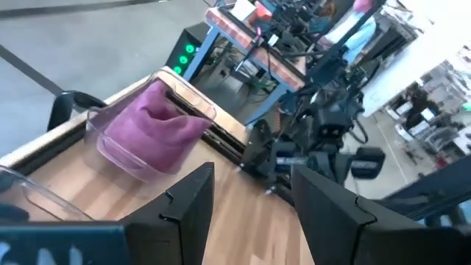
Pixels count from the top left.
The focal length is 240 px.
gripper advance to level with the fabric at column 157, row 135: 32.6 cm.
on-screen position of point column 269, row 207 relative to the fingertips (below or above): Below.
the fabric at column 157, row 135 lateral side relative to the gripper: Left.
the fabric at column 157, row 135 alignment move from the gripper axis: Left: 16.1 cm and down: 9.8 cm.
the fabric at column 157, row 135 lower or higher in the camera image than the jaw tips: Higher.
